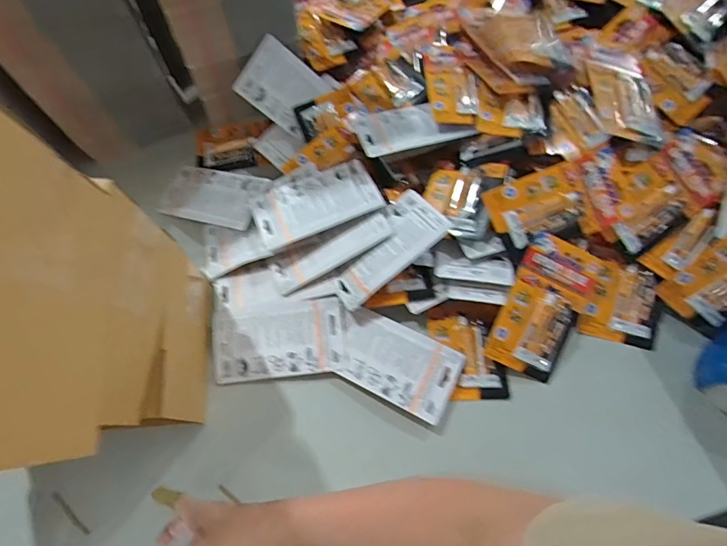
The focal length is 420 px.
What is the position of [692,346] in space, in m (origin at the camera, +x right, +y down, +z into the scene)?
(0.470, 0.106, 0.637)

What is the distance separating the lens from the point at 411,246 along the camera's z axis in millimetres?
635

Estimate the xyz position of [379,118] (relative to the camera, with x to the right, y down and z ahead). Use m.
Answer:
(0.024, -0.260, 0.708)

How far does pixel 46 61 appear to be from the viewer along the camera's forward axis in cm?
57.7

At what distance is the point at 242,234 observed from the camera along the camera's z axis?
0.693 m

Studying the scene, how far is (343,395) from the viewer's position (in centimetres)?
60.3

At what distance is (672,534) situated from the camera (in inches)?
10.39

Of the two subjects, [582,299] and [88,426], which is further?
[582,299]

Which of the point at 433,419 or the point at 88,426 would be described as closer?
the point at 88,426

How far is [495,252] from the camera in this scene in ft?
2.070

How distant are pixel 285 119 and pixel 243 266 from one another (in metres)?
0.278

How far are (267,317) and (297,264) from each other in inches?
3.73

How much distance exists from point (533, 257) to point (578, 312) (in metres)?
0.107

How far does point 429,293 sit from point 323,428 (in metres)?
0.254

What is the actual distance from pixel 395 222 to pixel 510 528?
424 millimetres

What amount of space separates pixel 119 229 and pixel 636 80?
2.501 ft

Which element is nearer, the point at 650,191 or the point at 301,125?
the point at 650,191

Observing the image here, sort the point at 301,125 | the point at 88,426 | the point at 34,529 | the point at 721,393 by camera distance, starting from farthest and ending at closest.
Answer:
the point at 301,125
the point at 721,393
the point at 34,529
the point at 88,426

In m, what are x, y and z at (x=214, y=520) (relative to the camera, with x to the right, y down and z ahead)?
(-0.154, 0.254, 0.419)

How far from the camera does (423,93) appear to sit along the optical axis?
72.2 centimetres

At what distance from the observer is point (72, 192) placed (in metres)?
0.326

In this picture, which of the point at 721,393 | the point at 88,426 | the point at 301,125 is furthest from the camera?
the point at 301,125

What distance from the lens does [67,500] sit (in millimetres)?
550
